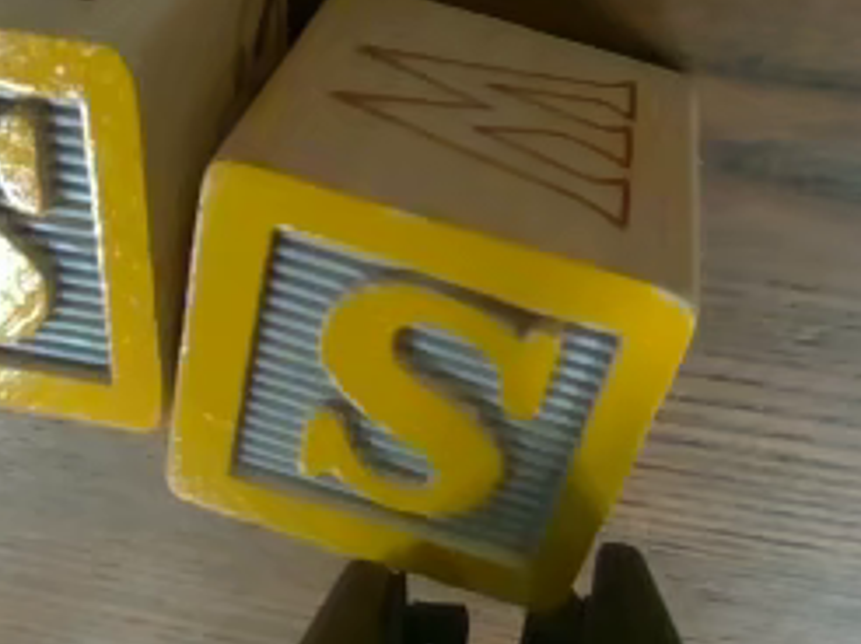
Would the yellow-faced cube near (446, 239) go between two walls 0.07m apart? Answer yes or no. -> yes
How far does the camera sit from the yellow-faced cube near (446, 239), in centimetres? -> Its depth is about 6.9cm.
